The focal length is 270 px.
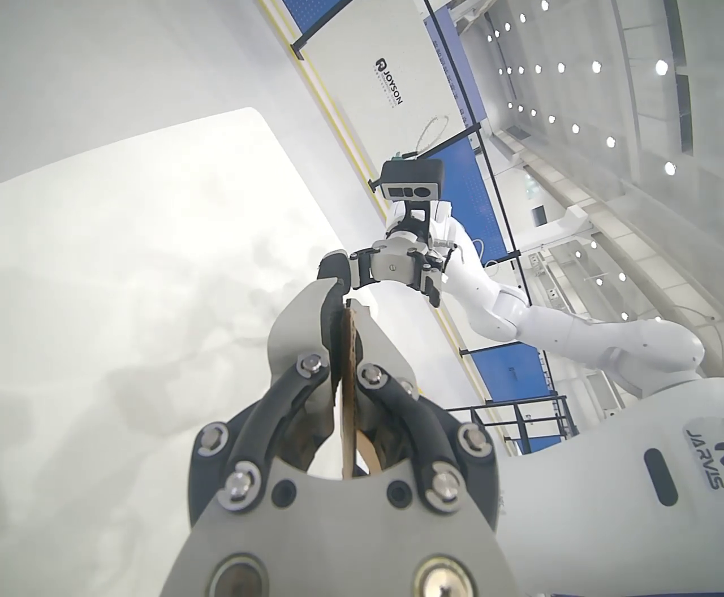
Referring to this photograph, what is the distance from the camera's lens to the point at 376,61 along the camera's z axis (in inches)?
92.24

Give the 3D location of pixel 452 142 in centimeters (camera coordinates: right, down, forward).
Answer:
(104.3, -157.7, 258.4)

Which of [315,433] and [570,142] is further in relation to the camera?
[570,142]

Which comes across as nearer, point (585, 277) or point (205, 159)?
point (205, 159)

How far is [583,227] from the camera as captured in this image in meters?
4.733

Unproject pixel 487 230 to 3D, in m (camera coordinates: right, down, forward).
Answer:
(1.614, -0.834, 3.038)

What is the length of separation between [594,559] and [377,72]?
322.8cm

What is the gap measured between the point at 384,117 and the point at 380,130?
4.94 inches

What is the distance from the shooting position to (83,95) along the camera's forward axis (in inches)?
32.67

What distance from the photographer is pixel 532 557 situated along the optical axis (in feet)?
1.132

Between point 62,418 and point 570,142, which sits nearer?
point 62,418

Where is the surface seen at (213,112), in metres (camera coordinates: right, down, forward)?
(-0.686, -0.992, 1.350)

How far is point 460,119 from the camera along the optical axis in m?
2.460

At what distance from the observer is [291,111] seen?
2.036 m

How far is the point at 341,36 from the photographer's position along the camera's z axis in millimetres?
2296

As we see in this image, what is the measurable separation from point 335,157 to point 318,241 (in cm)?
221.6

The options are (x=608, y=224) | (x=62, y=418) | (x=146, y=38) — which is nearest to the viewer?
(x=62, y=418)

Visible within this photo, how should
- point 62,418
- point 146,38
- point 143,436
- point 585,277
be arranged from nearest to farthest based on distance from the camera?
point 62,418 < point 143,436 < point 146,38 < point 585,277

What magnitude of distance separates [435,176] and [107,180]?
354 millimetres

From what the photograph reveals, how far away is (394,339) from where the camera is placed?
2.366 meters

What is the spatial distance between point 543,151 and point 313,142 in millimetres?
5764

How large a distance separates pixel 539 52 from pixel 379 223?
4984 millimetres

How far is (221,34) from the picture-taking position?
1574mm
